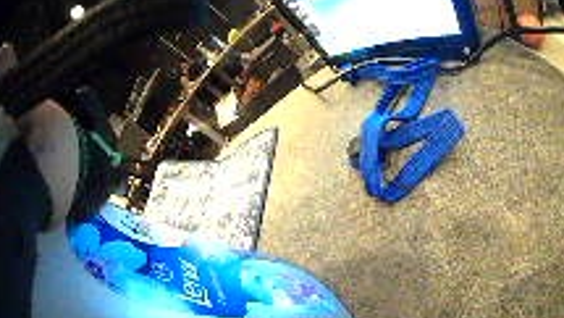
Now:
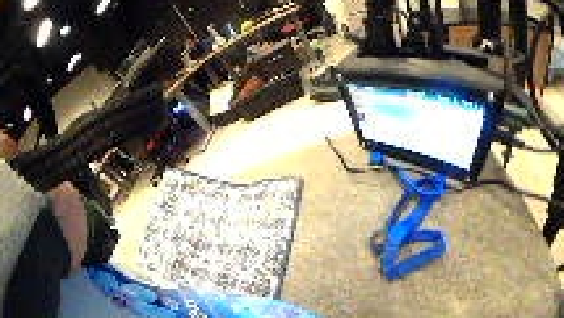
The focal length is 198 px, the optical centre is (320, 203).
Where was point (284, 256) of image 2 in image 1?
[258, 211]
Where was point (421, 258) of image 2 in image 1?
[430, 157]
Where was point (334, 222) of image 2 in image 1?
[312, 155]
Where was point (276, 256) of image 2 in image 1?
[250, 213]
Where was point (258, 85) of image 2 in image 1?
[258, 86]
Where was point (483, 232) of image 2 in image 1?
[513, 105]
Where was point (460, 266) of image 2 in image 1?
[495, 156]
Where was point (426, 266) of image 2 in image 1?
[441, 167]
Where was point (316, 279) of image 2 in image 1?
[292, 228]
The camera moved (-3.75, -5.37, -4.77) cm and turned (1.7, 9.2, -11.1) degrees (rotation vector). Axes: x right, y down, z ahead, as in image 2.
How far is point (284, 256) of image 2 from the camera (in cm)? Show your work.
In image 1: (258, 211)
Lens distortion: small
Without the rotation = (258, 211) rotated by (-1.7, -9.2, 11.1) degrees = (220, 201)
Parallax in x = 220 - 284 = -64 px
Pixels from centre = 220 - 320 = -100 px
Depth = (focal length * move right - pixels from centre * move ahead) / parallax = (198 * (-3.75) - (-100) * (-4.77)) / (-64) = (-742.5 - 477) / (-64) = -1219.5 / (-64) = 19.1 cm
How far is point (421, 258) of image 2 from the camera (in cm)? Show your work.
In image 1: (430, 157)
Lens distortion: too large to triangulate
Estimated depth ~ 13.6 cm
